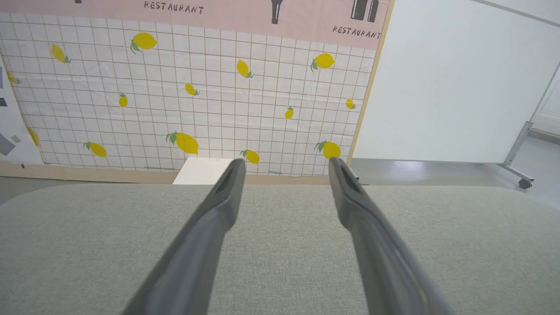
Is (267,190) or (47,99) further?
(47,99)

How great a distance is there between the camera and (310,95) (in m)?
0.799

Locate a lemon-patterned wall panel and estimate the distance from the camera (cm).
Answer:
(197,100), 76.8 cm

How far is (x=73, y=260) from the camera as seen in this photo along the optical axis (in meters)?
0.227

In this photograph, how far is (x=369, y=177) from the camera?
1.117 metres

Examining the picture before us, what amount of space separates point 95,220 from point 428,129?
4.451 feet

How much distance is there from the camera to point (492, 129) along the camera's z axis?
116.2cm

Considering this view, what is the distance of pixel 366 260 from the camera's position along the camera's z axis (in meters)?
0.072

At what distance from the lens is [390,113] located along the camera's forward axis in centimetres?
105.5

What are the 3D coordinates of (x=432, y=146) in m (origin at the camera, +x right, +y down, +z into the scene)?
(0.864, -0.014, 1.173)

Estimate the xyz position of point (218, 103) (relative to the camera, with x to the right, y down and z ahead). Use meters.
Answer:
(-0.215, -0.166, 0.780)

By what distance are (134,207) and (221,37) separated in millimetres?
580

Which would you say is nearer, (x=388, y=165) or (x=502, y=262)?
(x=502, y=262)

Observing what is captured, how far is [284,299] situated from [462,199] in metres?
0.422

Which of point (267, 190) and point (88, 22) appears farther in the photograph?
point (88, 22)

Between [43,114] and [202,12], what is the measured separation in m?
0.682

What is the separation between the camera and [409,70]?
3.173 ft

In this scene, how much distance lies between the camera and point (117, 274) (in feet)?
0.714
